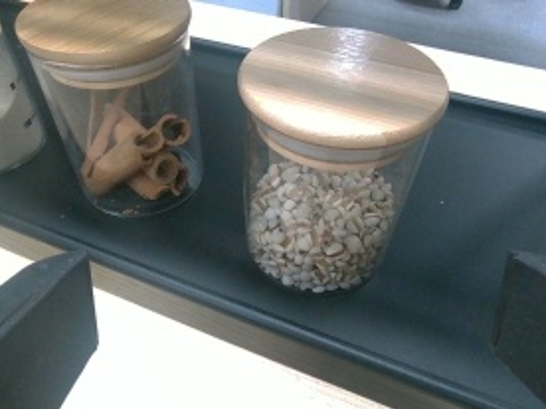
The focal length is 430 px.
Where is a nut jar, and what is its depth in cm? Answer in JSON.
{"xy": [343, 91], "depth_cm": 12.8}
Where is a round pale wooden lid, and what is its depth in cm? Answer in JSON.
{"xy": [95, 34], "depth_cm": 15.0}
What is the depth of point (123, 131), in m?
0.170
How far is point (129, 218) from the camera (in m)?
0.206
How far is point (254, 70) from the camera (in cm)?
13.6
